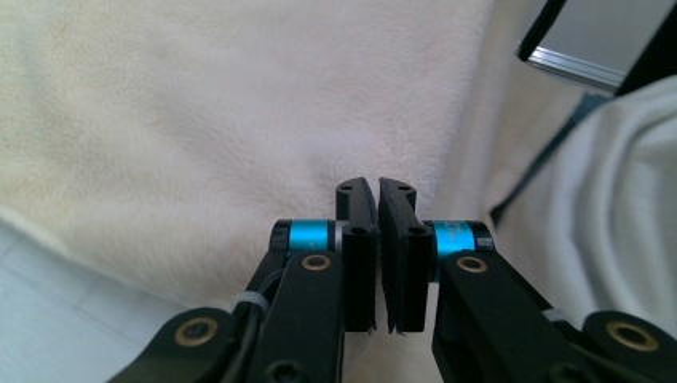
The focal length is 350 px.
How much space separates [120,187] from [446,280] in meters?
0.172

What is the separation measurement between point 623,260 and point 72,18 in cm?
38.2

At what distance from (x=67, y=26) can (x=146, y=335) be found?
0.232m

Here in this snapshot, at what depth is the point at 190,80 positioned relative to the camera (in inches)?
8.53

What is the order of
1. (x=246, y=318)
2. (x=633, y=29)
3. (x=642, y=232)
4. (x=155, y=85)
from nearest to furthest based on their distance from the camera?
(x=246, y=318) → (x=642, y=232) → (x=155, y=85) → (x=633, y=29)

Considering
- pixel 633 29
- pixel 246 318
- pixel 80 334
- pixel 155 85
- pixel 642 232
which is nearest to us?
pixel 246 318

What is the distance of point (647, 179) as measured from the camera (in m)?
0.190

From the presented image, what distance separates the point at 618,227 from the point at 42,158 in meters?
0.314

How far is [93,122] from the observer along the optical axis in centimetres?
19.9

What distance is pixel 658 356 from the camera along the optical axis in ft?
0.171

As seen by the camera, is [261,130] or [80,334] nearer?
[80,334]

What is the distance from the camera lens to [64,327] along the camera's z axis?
14.3cm

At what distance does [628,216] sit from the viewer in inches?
7.34

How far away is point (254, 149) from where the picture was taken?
182mm

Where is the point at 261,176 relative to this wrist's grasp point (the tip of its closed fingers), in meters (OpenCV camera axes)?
(-0.048, -0.015, 0.060)

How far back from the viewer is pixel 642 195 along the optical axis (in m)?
0.187

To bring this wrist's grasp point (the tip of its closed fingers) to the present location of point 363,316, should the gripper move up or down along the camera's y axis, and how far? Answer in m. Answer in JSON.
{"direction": "down", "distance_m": 0.023}

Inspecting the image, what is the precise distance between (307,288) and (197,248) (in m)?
0.093

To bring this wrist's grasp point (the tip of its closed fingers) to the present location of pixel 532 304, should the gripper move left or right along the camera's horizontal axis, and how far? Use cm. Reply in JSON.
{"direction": "right", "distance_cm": 2.4}

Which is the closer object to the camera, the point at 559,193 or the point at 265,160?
the point at 265,160

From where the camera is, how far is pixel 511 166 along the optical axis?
10.65 inches

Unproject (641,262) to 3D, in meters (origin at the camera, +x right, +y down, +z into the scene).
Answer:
(0.153, 0.036, 0.174)

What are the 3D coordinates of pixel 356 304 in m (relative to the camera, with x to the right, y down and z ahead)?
(0.004, 0.027, 0.084)

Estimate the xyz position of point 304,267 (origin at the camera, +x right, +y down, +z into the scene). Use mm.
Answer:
(-7, 15, 71)

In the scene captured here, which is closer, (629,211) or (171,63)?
(629,211)

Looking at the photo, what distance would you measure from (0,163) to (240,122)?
0.128 m

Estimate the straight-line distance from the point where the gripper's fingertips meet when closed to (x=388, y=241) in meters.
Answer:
0.025
